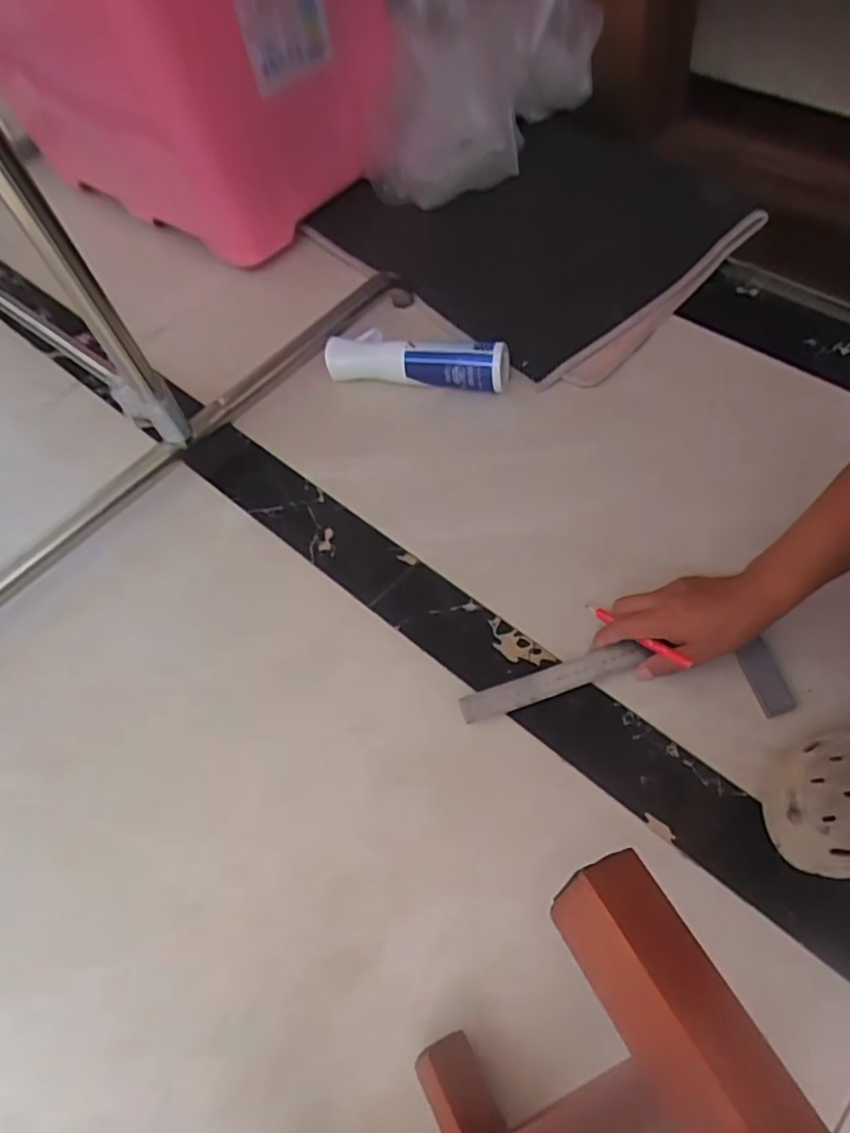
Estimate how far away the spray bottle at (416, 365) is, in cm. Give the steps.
Opposite edges: (323, 353), (509, 367)
Actual span ≈ 24.4 cm
Apparent span = √((509 - 323)² + (367 - 353)²) = 187 px
Focal length ≈ 640 px
Depth = focal length × actual span / apparent span = 640 × 24.4 / 187 = 83.5 cm
